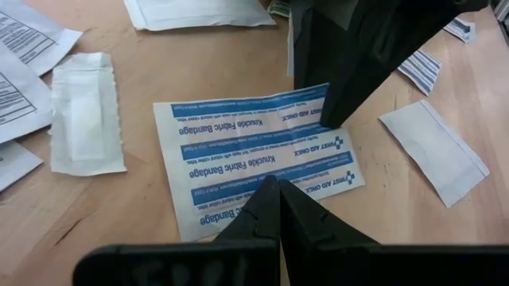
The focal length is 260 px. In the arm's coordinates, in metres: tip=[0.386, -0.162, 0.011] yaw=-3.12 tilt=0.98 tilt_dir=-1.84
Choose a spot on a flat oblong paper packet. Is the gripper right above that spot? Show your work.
Flat oblong paper packet: at (254, 151)
Where the gripper would land: (278, 191)
Gap right in the picture ≈ -0.011 m
Gap up in the picture ≈ 0.017 m
Picture right, in the arm's axes = (cos(yaw), sin(yaw)) = (cos(-3.12), sin(-3.12)) = (-1.000, -0.022)
Picture up, in the arm's axes = (-sin(yaw), cos(yaw)) = (0.022, -1.000)
Move = gap right × picture right + gap up × picture up = -0.011 × (-1.000, -0.022) + 0.017 × (0.022, -1.000) = (0.011, -0.017) m
Goal = tip + move = (0.386, -0.162) + (0.011, -0.017) = (0.397, -0.179) m
Distance to move = √(0.011² + (-0.017)²) = 0.02025 m
Lined up (within 0.02 m)? 0.02025 ≥ 0.02, so no
